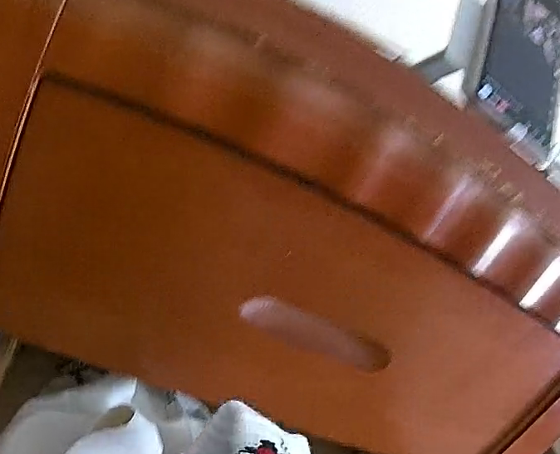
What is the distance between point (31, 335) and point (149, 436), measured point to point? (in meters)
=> The distance is about 0.093 meters.
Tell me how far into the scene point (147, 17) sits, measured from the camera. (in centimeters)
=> The depth is 19.4 centimeters.
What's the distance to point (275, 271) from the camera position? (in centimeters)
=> Depth: 26.4 centimeters.
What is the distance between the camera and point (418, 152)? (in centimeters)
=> Roughly 23.5 centimeters.
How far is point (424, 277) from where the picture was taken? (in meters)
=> About 0.274 meters.
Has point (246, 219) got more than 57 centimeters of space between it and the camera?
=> no
